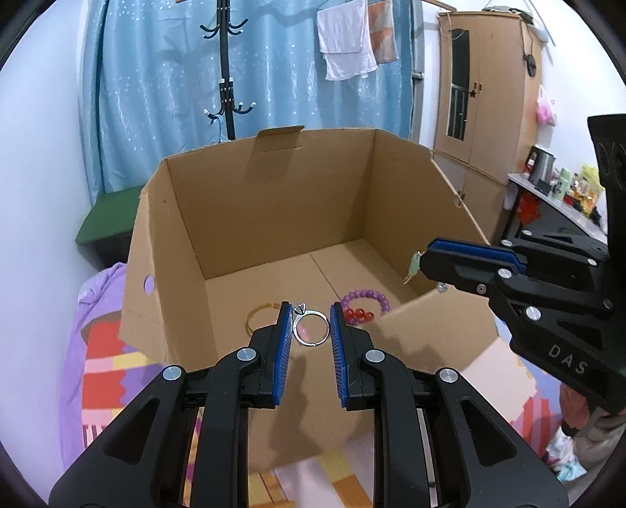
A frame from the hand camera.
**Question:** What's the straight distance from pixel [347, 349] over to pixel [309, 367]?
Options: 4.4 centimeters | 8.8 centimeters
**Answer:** 8.8 centimeters

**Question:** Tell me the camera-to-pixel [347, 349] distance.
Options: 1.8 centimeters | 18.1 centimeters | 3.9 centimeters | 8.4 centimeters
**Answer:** 8.4 centimeters

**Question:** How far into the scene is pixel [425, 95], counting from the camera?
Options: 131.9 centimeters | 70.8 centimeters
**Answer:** 131.9 centimeters

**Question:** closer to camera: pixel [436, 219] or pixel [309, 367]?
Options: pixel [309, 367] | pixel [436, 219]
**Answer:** pixel [309, 367]

